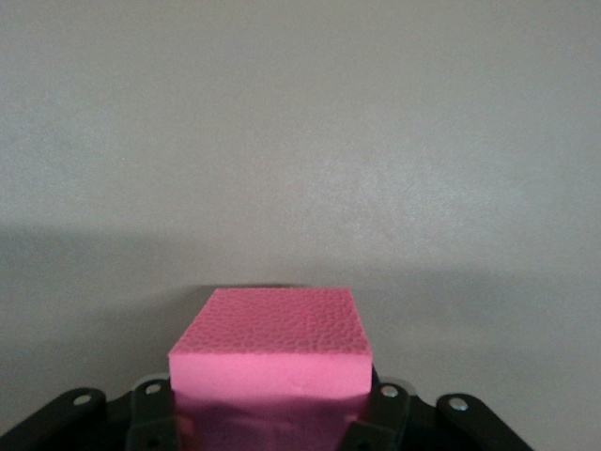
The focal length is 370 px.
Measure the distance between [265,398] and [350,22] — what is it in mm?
187

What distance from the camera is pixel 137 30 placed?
17.4 cm

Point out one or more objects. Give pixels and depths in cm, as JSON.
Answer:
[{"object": "pink block", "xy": [270, 346], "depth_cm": 11.5}]

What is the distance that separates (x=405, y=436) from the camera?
0.102 m

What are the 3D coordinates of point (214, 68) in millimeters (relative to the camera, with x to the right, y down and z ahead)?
(-44, -81, 181)

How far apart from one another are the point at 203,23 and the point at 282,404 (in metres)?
0.176

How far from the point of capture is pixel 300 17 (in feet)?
0.620

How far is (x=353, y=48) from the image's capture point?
0.640 feet

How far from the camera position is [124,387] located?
6.91 inches

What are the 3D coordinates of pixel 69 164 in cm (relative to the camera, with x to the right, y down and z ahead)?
(-11.0, -3.0, 16.9)

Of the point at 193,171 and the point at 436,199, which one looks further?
the point at 436,199

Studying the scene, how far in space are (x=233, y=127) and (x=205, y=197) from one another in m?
0.038

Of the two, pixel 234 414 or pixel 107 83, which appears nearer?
pixel 234 414

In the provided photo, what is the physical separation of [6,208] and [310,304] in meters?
0.145

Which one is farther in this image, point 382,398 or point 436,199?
point 436,199

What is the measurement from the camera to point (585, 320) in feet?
0.745

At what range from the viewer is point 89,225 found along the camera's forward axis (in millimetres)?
171

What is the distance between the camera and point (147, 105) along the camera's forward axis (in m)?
0.175
